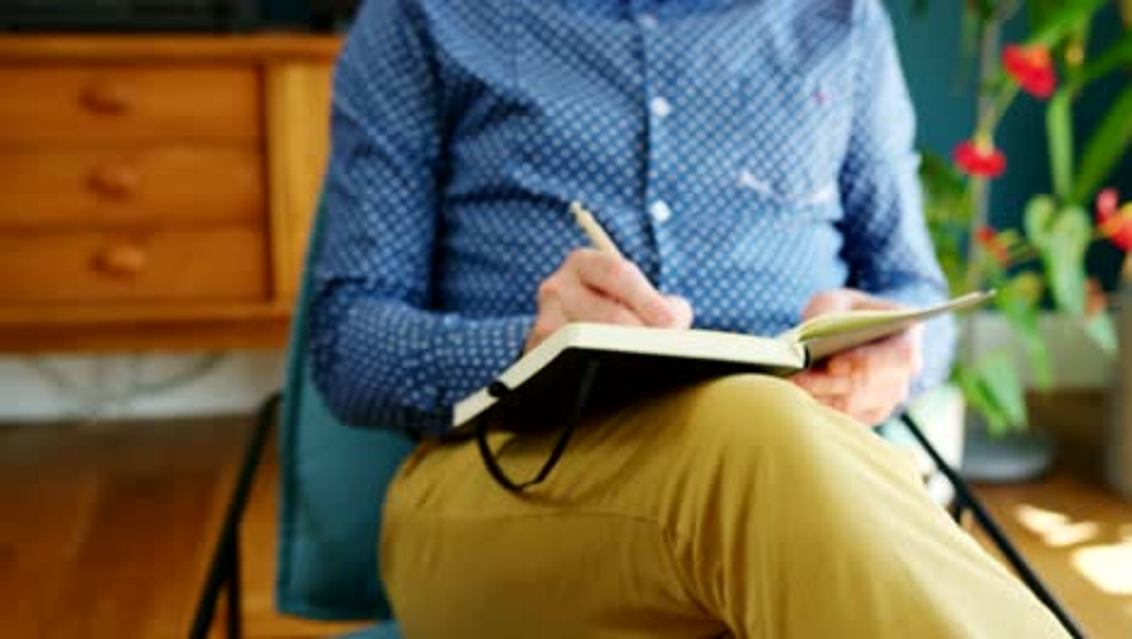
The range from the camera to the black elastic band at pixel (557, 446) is 106 centimetres.
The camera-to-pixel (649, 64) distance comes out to 133 centimetres.
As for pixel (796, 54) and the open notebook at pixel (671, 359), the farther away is pixel (796, 54).
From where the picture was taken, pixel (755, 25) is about 136 centimetres away.
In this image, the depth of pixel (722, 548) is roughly 100 centimetres.
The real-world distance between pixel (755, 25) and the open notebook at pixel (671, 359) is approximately 40 centimetres.
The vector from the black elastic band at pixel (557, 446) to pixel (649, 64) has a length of 35 centimetres.
